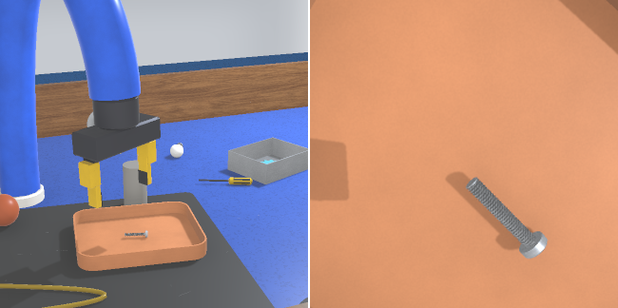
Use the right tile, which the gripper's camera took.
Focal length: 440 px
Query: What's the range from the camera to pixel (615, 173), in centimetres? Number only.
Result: 17.3
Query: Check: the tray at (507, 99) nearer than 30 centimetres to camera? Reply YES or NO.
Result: YES.
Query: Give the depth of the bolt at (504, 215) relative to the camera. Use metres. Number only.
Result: 0.165
